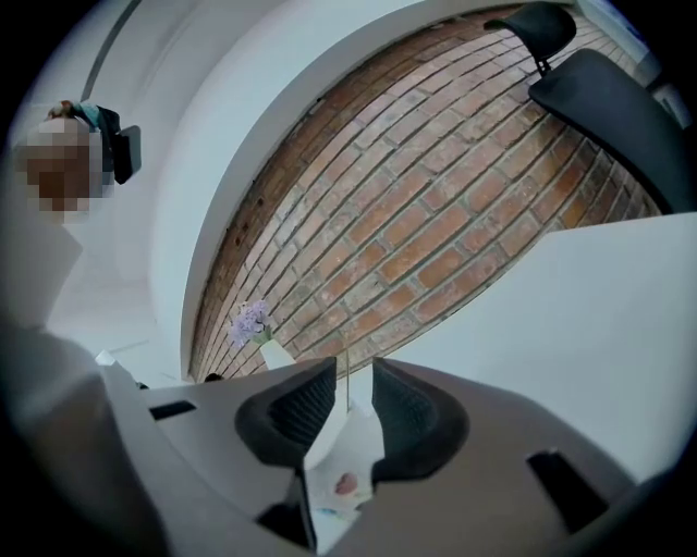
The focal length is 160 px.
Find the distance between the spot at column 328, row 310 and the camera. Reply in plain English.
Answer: Judging by eye, the spot at column 328, row 310 is 45.0 centimeters from the camera.
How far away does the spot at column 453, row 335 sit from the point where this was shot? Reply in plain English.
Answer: Measured from the camera, the spot at column 453, row 335 is 28.3 centimeters away.
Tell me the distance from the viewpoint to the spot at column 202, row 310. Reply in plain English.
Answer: The z-distance from the camera to the spot at column 202, row 310 is 84.0 centimeters.
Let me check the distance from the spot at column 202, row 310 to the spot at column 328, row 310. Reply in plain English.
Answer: The actual distance between the spot at column 202, row 310 and the spot at column 328, row 310 is close to 98.7 centimeters.
